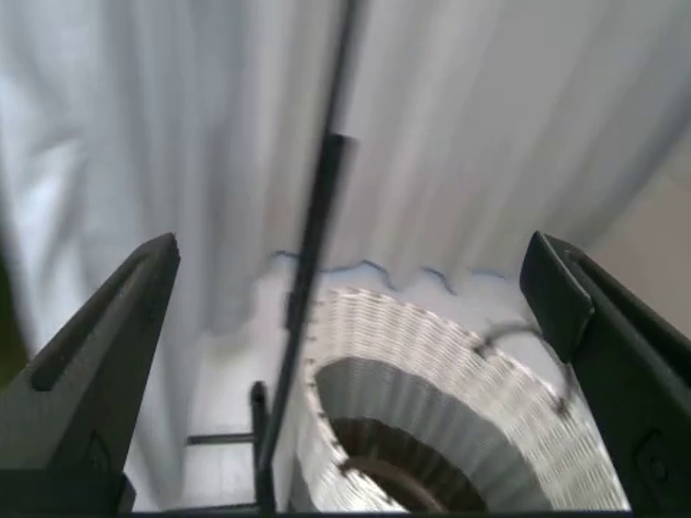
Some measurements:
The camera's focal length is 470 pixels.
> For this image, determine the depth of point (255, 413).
40.3in
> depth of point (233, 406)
41.0in
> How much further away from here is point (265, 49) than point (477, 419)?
7.1in
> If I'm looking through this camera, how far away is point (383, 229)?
55.6in
